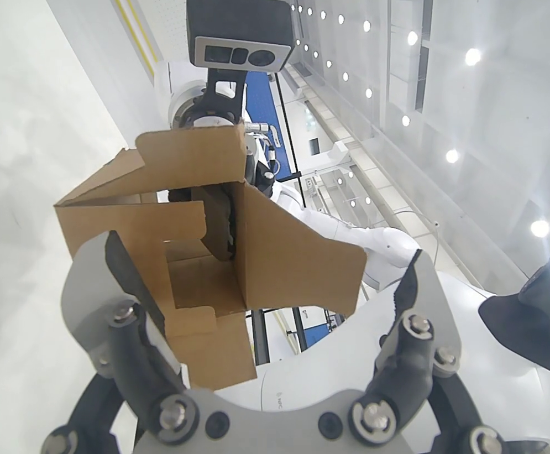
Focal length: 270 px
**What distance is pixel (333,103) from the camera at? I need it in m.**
6.806 meters

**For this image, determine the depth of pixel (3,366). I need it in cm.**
22.6 centimeters

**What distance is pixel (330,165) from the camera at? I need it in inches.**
253.2 inches

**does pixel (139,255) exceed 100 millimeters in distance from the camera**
yes

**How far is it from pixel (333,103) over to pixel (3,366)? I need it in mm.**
7555 millimeters

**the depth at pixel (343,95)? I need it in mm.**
6611 millimeters

